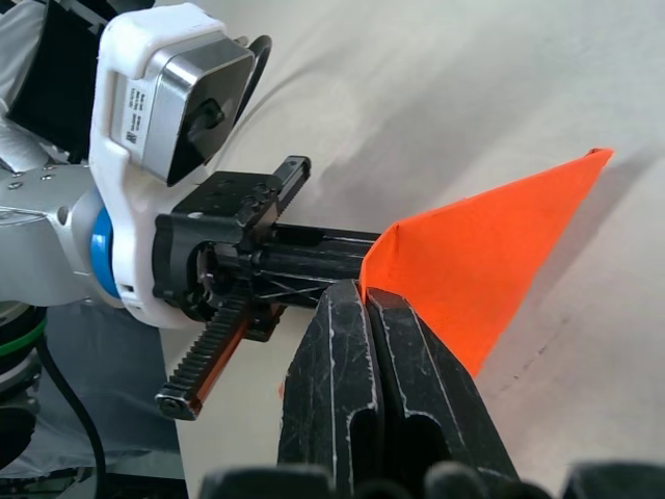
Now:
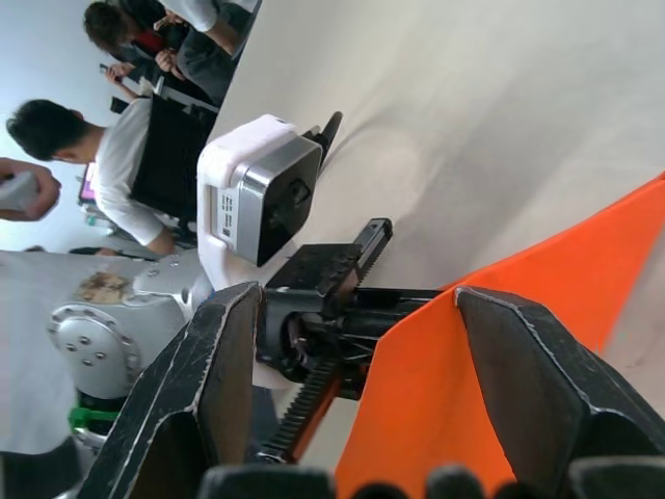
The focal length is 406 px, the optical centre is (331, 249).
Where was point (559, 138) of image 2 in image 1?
[501, 109]
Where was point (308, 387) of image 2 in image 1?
[215, 325]
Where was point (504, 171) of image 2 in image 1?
[443, 133]
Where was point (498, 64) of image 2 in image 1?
[452, 26]
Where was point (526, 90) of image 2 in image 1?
[476, 57]
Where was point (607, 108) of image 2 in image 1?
[549, 86]
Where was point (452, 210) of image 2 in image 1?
[385, 166]
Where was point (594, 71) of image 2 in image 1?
[543, 49]
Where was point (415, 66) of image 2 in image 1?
[366, 12]
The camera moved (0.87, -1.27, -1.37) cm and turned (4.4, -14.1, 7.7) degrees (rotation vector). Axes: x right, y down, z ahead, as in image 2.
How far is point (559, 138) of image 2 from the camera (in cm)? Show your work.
Match in image 1: (501, 109)
Lens distortion: small
Without the rotation = (501, 109) rotated by (-4.4, 14.1, -7.7) degrees = (605, 95)
Disparity in x = 605 - 559 = 46 px
Pixels from centre = 605 - 331 = 274 px
Depth = (focal length · move right - pixels from centre · move ahead) / disparity = (406 · 0.87 - 274 · (-1.37)) / 46 = (353.22 - (-375.38)) / 46 = 728.6 / 46 = 15.8 cm
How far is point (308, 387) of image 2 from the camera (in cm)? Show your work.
Match in image 1: (215, 325)
Lens distortion: small
Without the rotation = (215, 325) rotated by (-4.4, 14.1, -7.7) degrees = (330, 363)
Disparity in y = 363 - 387 = -24 px
Pixels from centre = 363 - 249 = 114 px
Depth = (focal length · move down - pixels from centre · move ahead) / disparity = (406 · (-1.27) - 114 · (-1.37)) / (-24) = (-515.62 - (-156.18)) / (-24) = -359.44 / (-24) = 15.0 cm
